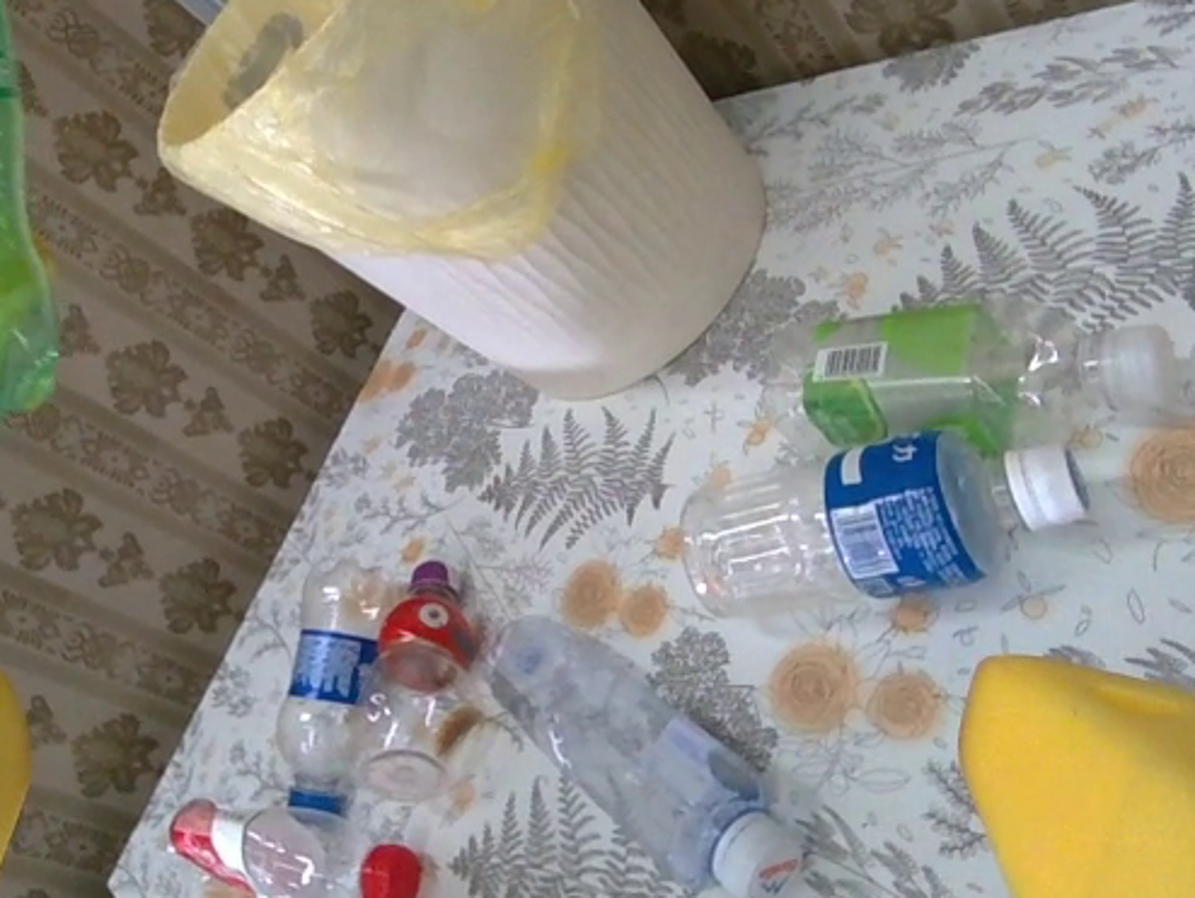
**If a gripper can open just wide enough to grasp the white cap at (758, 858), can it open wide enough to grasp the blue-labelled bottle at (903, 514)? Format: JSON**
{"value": "no"}

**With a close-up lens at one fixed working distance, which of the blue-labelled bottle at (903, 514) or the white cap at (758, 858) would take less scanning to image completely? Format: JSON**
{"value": "the white cap"}

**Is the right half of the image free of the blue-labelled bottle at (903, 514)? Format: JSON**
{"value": "no"}

